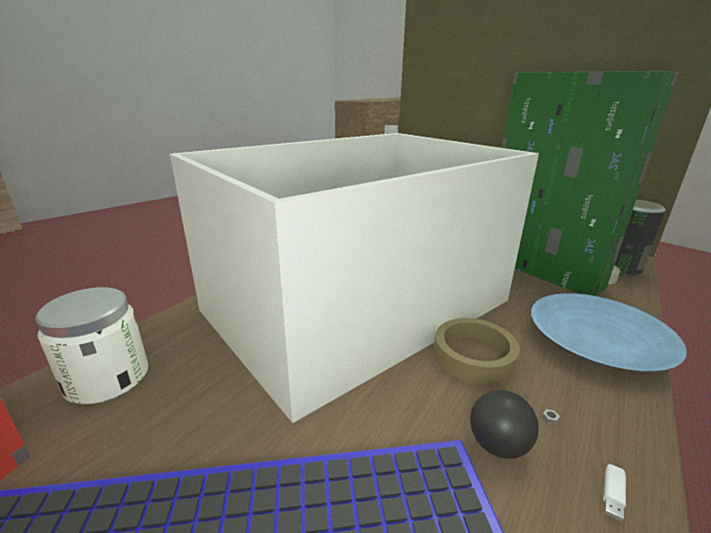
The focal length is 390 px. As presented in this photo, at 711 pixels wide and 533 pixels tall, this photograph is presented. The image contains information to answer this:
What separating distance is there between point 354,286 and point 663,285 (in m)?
2.465

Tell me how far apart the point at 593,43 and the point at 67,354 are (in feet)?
3.223

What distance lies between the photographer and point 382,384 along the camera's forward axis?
0.424m

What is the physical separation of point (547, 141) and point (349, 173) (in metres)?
0.310

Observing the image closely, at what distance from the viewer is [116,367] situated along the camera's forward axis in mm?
387

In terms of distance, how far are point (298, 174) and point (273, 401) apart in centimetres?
32.6

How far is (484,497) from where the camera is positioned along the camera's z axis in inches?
11.60

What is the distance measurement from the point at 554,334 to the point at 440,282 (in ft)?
0.577

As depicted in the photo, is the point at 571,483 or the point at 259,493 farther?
the point at 571,483

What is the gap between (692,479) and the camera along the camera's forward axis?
1.083 metres

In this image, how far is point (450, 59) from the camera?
0.906m

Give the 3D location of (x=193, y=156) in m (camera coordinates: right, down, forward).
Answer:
(-0.199, -0.134, 0.472)

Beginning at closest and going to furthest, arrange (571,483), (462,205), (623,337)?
(571,483), (462,205), (623,337)

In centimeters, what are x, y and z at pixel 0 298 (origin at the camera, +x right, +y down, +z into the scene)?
(-177.7, 15.8, 192.8)

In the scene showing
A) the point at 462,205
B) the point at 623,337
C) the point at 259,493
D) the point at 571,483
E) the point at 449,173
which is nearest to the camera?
the point at 259,493

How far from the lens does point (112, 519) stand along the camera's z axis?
0.900 ft

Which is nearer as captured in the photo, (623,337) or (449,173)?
(449,173)

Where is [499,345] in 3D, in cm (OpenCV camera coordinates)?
(17.9, 9.8, 48.0)

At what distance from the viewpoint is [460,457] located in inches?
12.86

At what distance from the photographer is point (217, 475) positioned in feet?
1.002

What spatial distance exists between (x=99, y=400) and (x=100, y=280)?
6.781ft

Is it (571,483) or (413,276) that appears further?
(413,276)

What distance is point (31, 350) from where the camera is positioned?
1560mm
